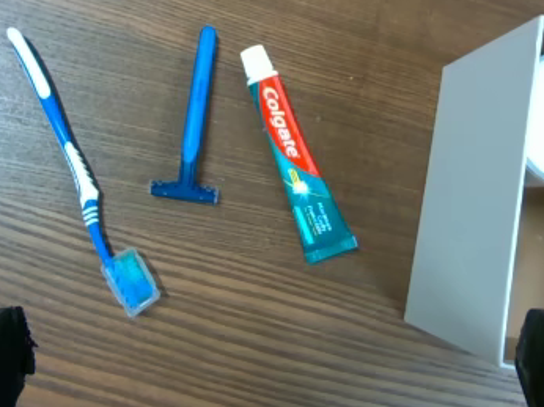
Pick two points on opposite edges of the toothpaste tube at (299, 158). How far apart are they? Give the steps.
True size ≈ 14.3 cm
Opposite edges: (260, 45), (333, 255)
Size in pixels = √((333 − 260)² + (255 − 45)²) = 222 px
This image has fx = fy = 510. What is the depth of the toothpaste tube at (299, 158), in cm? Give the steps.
Distance from the camera = focal length × true size / size in pixels = 510 × 14.3 / 222 = 32.9 cm
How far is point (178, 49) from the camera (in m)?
0.336
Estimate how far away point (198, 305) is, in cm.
32.0
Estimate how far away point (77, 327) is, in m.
0.305
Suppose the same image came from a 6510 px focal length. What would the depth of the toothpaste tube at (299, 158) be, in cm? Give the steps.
Distance from the camera = focal length × true size / size in pixels = 6510 × 14.3 / 222 = 419.3 cm
